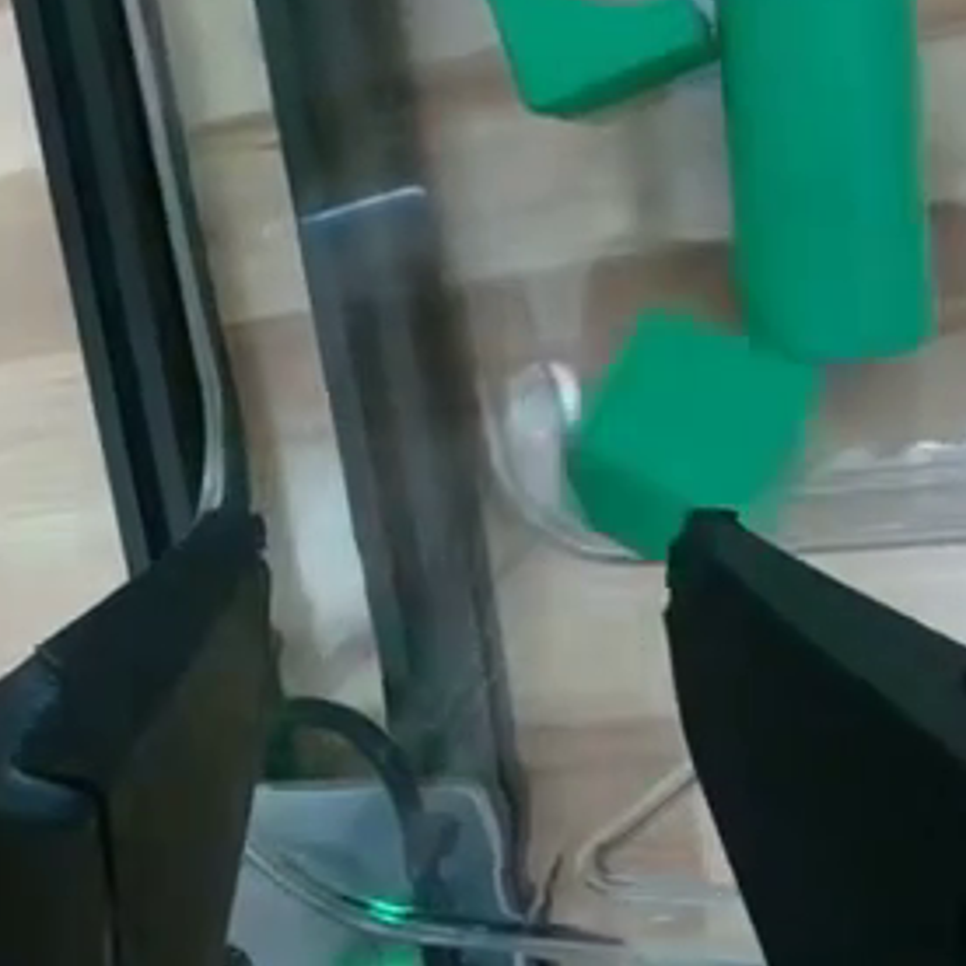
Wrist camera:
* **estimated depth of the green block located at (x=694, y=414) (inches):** 7.6
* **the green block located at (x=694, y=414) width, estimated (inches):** 1.4
